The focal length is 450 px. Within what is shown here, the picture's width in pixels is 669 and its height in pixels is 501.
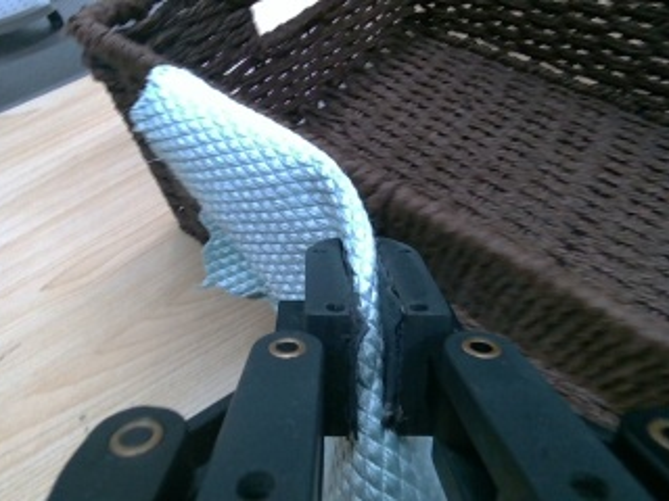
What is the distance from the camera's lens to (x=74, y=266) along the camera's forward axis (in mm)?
244

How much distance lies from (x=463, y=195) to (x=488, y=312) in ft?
0.500

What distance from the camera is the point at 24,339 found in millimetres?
218

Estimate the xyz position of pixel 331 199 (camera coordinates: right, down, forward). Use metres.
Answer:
(-0.001, -0.012, 0.104)

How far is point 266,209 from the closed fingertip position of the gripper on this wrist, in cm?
2.9

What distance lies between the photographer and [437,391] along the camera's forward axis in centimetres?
7.7

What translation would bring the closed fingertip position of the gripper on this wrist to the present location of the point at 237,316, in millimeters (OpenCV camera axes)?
(-54, 27, 113)

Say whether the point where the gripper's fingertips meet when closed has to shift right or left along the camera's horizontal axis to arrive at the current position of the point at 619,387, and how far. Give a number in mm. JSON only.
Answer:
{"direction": "right", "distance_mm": 58}

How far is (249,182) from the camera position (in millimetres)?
116

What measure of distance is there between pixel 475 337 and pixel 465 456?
1.8cm

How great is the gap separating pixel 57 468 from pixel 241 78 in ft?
0.684

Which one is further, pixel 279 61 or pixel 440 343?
pixel 279 61

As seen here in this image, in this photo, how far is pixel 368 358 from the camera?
8.5 cm

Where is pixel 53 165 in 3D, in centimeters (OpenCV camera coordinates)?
(-18.9, -5.7, 29.2)

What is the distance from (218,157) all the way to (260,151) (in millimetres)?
14

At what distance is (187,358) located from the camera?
212 millimetres

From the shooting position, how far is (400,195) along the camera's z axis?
104 mm

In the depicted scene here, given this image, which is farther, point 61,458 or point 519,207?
point 519,207

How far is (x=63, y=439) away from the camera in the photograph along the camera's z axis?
190mm

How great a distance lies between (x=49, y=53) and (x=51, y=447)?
166.1 centimetres

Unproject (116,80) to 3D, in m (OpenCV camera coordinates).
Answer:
(-0.083, -0.065, 0.166)

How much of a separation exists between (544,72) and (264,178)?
0.289m

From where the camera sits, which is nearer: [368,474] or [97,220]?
[368,474]

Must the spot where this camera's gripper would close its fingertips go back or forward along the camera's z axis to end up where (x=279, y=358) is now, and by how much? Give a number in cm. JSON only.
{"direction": "back", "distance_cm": 4.4}

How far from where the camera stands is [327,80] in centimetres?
30.8

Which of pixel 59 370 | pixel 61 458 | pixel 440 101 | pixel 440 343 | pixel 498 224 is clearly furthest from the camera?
pixel 440 101

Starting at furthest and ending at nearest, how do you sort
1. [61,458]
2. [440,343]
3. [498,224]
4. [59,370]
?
[498,224] → [59,370] → [61,458] → [440,343]
